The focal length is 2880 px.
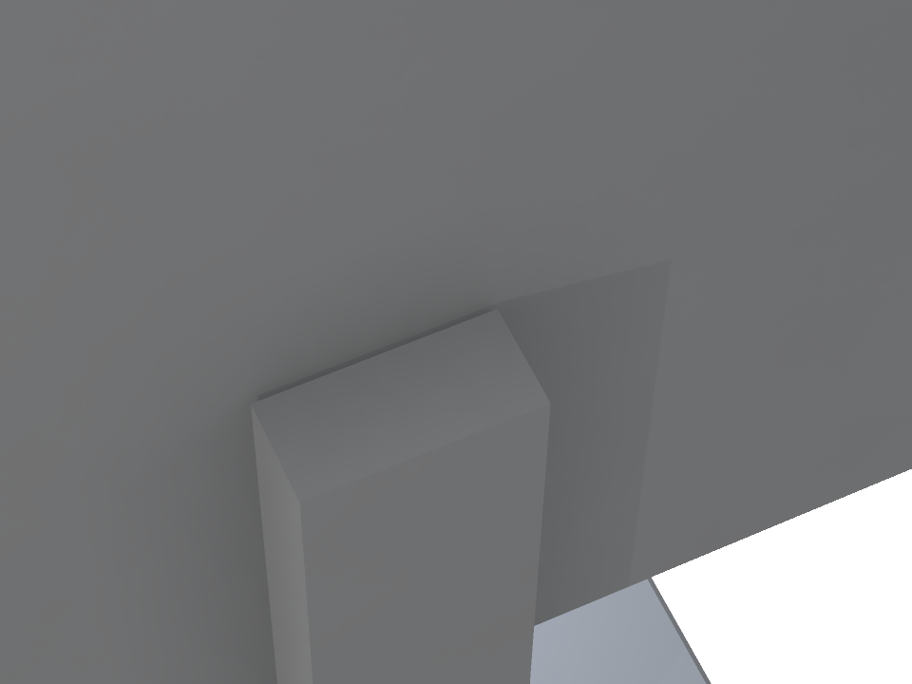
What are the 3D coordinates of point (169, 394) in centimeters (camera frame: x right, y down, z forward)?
(-5.6, 1.0, 56.7)

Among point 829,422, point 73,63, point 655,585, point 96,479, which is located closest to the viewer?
point 73,63

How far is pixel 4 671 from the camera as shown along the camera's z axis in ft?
2.06

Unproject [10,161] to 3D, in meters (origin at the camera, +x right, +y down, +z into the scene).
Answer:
(-0.075, -0.030, 0.486)

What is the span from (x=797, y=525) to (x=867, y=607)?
0.03 metres

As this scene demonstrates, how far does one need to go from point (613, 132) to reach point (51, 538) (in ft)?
0.47

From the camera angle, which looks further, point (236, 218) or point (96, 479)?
point (96, 479)

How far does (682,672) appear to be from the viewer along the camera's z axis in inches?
33.38

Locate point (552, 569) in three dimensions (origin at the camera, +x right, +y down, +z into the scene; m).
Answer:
(0.024, 0.056, 0.710)

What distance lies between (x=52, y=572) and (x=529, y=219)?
126mm

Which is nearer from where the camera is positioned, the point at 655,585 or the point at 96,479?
the point at 96,479

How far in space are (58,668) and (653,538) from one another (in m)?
0.16

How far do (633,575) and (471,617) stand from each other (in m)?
0.10

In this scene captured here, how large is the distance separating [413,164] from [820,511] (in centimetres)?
37.9

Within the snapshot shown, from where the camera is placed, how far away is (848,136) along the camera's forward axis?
0.60m

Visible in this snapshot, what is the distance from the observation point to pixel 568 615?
2.814 ft

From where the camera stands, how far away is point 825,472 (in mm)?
735

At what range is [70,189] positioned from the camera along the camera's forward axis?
1.638 feet

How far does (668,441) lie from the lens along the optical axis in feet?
2.23

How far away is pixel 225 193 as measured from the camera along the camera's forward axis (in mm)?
521

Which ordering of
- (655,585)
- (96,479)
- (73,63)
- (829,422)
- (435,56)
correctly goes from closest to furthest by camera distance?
1. (73,63)
2. (435,56)
3. (96,479)
4. (829,422)
5. (655,585)

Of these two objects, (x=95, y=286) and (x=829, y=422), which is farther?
(x=829, y=422)

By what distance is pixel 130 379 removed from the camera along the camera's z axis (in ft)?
1.82
